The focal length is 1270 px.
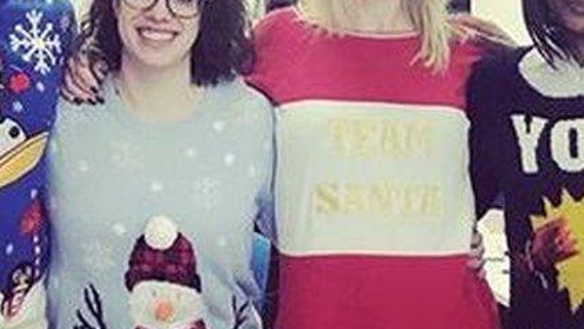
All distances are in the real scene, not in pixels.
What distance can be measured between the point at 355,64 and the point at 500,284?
1.54 meters

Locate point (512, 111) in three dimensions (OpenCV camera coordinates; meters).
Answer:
(0.39, -0.09, 2.24)

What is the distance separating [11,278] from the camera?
2094 millimetres

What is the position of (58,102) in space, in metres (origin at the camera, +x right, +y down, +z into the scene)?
(-0.40, -0.11, 2.18)

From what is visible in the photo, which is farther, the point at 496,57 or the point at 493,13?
the point at 493,13

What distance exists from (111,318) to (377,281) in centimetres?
48

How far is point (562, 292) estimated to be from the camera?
7.12 ft

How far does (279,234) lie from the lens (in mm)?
2295

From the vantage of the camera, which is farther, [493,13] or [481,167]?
[493,13]

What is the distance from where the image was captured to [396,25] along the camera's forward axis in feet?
7.76

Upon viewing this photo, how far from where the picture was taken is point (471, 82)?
2.32m

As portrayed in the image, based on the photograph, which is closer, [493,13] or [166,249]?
[166,249]

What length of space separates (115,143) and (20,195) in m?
0.18

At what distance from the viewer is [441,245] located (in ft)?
7.50

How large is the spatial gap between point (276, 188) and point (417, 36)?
39 centimetres

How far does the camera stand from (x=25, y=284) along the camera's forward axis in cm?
211

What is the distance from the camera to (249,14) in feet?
7.57

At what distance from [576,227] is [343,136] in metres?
0.43

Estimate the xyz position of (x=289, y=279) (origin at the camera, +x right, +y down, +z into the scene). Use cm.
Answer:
(-1, 21, 229)

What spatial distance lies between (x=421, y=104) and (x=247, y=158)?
34 centimetres

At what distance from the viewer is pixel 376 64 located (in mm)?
2306
